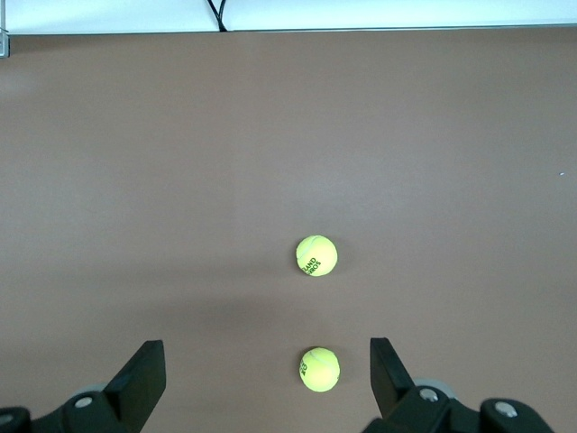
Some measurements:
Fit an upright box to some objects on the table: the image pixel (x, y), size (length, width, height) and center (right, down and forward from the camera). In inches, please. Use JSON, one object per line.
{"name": "yellow tennis ball", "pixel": [319, 369], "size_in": [2.5, 2.4, 2.3], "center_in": [2.0, 9.9, 22.9]}
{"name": "yellow tennis ball", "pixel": [316, 255], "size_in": [2.5, 2.4, 2.1], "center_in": [1.8, 2.5, 23.0]}

